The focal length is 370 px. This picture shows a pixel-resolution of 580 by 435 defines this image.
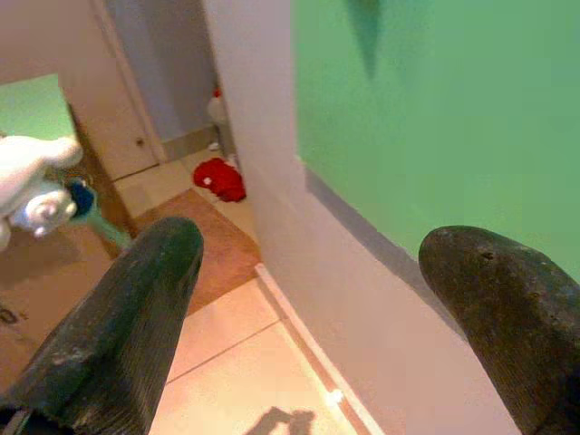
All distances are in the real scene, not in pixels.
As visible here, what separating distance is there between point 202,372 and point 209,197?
1.901 ft

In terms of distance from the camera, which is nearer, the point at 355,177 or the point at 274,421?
the point at 355,177

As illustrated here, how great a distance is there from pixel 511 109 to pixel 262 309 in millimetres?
806

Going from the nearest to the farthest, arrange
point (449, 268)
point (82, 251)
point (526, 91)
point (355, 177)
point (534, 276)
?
point (534, 276) < point (449, 268) < point (526, 91) < point (355, 177) < point (82, 251)

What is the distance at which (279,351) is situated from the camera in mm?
852

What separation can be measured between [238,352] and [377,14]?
2.572 feet

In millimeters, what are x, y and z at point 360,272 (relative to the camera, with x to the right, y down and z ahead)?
(90, 74, 460)

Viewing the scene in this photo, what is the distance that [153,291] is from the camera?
0.069 metres

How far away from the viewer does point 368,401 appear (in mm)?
664

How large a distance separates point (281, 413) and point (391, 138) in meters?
0.692

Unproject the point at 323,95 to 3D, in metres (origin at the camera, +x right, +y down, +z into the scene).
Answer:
(0.033, -0.112, 0.348)

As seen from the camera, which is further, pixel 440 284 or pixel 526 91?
pixel 526 91

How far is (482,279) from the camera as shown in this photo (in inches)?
3.03

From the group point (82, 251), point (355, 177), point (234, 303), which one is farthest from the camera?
point (234, 303)

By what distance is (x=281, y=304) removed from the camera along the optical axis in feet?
2.792

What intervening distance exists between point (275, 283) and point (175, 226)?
0.807 meters

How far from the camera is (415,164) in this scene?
275 mm

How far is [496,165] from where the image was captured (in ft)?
0.713

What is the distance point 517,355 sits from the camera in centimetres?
6.8

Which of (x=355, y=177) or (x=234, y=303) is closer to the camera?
(x=355, y=177)

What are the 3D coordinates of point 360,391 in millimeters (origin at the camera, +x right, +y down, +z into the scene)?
(134, 334, 682)

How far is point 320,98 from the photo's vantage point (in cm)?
35.4

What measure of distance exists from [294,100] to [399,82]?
0.620 ft
